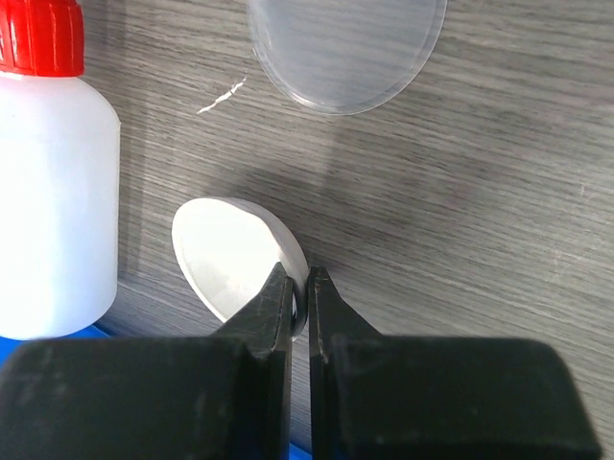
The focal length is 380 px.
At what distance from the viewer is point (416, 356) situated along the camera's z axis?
0.032m

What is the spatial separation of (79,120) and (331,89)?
0.090 metres

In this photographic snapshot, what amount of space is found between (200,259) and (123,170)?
0.065m

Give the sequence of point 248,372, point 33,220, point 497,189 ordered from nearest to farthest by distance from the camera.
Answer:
point 248,372 → point 497,189 → point 33,220

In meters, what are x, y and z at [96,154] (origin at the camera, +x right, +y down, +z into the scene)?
(-0.080, -0.028, 0.140)

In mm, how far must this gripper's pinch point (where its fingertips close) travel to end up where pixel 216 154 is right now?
60

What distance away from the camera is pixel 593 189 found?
10.9cm

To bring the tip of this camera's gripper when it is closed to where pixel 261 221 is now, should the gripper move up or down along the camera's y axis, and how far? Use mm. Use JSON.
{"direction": "up", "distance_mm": 21}

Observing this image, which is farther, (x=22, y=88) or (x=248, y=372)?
(x=22, y=88)

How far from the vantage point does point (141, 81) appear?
153mm

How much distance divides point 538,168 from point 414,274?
0.054 meters

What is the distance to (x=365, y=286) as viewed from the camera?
0.150 m

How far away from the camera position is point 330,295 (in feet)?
0.353

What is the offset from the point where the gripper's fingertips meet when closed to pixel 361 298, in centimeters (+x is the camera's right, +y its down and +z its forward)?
(2.4, 1.0, 0.3)

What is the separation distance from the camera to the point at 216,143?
0.150 m

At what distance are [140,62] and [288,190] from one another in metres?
0.079

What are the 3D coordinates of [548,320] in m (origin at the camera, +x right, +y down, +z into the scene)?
(0.083, 0.031, 0.128)

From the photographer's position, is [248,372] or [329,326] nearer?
[248,372]

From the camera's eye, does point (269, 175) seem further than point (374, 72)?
Yes

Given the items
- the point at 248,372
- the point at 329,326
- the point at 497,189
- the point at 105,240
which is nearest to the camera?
the point at 248,372

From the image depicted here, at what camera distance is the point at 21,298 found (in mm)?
157

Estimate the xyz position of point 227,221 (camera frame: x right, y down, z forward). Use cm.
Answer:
(-2.9, -0.3, 13.6)

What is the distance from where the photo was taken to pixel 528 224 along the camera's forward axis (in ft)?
0.392

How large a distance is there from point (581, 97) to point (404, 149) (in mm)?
50

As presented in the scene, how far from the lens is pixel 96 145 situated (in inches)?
5.47

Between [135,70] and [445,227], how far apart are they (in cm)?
13.6

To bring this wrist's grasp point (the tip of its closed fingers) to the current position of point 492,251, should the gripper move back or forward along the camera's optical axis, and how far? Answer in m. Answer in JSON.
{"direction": "back", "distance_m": 0.023}
